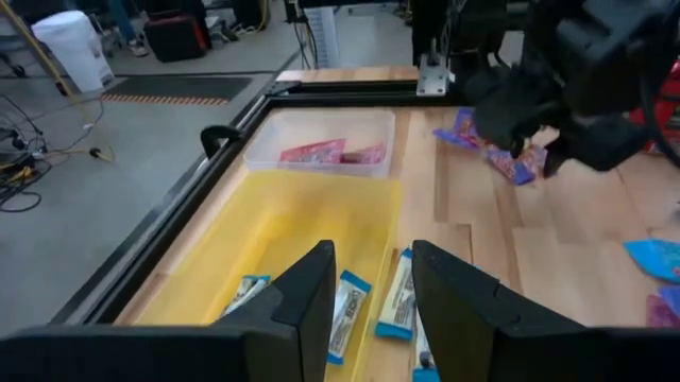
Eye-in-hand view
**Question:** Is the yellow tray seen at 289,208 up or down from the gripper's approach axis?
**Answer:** Down

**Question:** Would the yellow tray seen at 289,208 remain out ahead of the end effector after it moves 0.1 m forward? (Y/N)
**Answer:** Y

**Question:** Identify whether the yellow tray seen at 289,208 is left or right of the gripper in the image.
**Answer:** Left

